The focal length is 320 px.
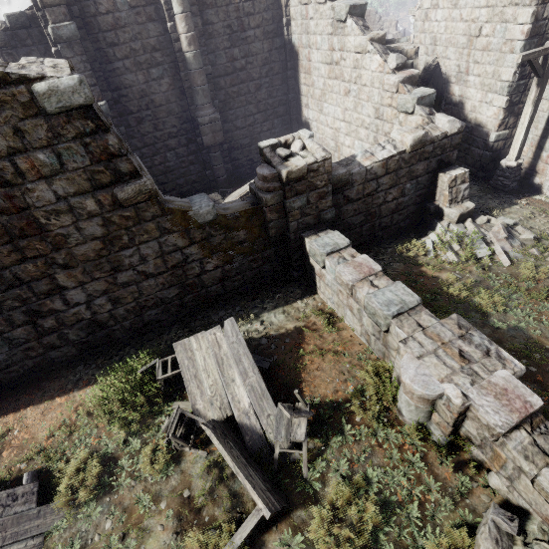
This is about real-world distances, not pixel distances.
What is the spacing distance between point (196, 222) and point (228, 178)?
10.1 metres

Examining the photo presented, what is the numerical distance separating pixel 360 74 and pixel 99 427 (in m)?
12.9

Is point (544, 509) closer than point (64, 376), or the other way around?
point (544, 509)

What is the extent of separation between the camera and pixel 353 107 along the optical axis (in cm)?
1200

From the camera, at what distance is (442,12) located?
12723 mm

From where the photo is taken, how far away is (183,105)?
46.6 ft

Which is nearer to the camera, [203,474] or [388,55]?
[203,474]

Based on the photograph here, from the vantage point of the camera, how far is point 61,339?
7.67 m

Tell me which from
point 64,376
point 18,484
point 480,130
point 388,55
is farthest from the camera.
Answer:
point 480,130

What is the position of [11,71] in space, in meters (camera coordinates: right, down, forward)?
(-4.03, -3.12, 4.83)

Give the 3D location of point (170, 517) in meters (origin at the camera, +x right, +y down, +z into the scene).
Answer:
(-1.65, 3.87, 5.17)

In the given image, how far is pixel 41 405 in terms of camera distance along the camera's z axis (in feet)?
23.8

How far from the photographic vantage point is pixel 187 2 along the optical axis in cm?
1192

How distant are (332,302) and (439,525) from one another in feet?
15.2

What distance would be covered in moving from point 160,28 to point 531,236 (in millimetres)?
15004

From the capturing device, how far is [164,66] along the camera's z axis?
13123 mm

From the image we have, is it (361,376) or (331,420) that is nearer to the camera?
(331,420)

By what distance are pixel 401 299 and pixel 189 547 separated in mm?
5223

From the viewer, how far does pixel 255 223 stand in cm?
806

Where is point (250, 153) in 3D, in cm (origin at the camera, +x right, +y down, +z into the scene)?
(-126, -638, 1671)

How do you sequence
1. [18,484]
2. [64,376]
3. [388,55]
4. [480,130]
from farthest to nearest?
[480,130] > [388,55] > [64,376] > [18,484]

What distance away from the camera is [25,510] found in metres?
5.32

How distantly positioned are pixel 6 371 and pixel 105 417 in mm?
3057
